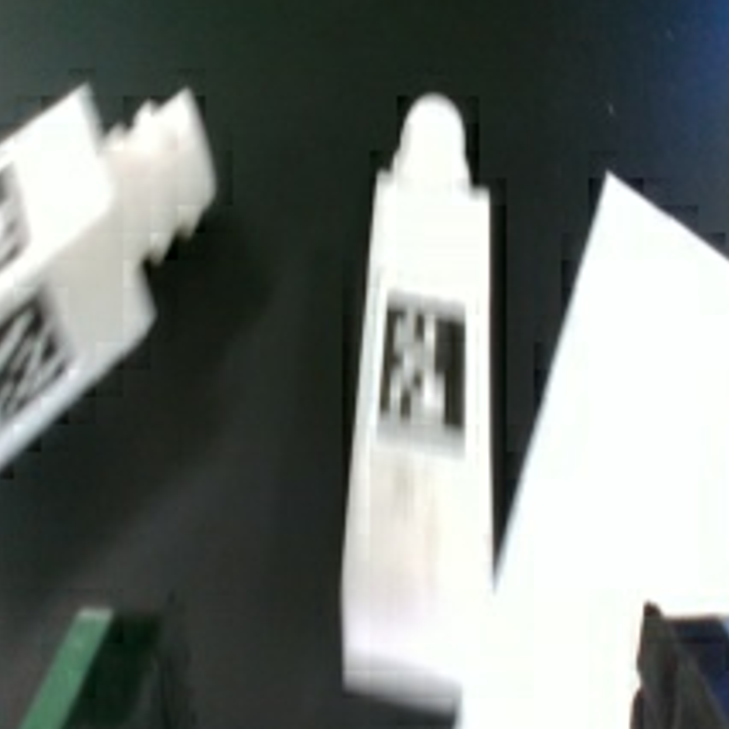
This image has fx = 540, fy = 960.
Q: Please tell me the depth of the surface at 46,621 as seen from the camera. Report lengths in m.
A: 0.139
Q: Find the distance between the surface at 381,97 and the camera. Report lengths in m.
A: 0.204
Q: Depth-wise, which is further back, the surface at 439,241 or the surface at 309,73?
A: surface at 309,73
Q: The surface at 254,189 and the surface at 1,429: which of them is farther from the lens?
A: surface at 254,189
Q: In this image, is the surface at 224,172 over 0.38 m away from the camera? Yes or no?
A: No.
Q: how far away is the surface at 46,621 from the surface at 381,97
Report lengths in m.
A: 0.143
